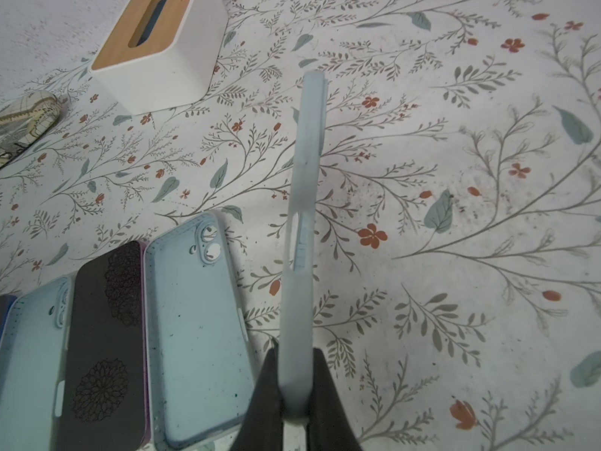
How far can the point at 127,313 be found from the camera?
0.664ft

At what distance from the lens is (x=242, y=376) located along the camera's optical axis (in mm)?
170

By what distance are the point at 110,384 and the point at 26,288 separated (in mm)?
164

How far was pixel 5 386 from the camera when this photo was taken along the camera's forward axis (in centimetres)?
21.0

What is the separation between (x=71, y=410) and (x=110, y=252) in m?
0.113

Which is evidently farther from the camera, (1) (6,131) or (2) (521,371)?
(1) (6,131)

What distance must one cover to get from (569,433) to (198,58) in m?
0.406

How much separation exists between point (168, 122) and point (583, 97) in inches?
15.35

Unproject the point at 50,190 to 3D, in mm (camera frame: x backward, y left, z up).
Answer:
(-310, 314, 41)

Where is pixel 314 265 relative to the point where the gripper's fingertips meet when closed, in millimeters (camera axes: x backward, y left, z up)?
(-92, -13, 20)

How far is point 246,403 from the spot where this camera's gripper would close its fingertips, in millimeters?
95

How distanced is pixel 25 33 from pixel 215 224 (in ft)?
1.918

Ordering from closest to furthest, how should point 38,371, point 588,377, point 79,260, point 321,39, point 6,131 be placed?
point 588,377, point 38,371, point 79,260, point 321,39, point 6,131

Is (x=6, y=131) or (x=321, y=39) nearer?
(x=321, y=39)

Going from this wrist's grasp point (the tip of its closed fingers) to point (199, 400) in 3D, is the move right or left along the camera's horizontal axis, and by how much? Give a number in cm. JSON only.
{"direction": "left", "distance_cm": 6.5}

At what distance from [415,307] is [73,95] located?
0.559m

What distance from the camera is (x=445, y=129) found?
20.4cm

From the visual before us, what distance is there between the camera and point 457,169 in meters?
0.189

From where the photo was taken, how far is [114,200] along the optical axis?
27.2 centimetres

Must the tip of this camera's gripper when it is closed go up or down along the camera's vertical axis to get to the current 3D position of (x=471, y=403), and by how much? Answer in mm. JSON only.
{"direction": "down", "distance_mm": 40}

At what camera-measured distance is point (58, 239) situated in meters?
0.269

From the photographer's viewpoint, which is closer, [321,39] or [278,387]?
[278,387]

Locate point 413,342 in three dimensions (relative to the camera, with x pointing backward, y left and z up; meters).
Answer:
(-0.154, -0.068, -0.065)

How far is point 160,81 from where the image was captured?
0.913ft

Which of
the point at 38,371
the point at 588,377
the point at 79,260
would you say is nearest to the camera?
the point at 588,377

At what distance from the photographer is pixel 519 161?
0.591 feet

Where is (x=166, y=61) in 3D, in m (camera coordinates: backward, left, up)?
(-0.259, 0.141, 0.162)
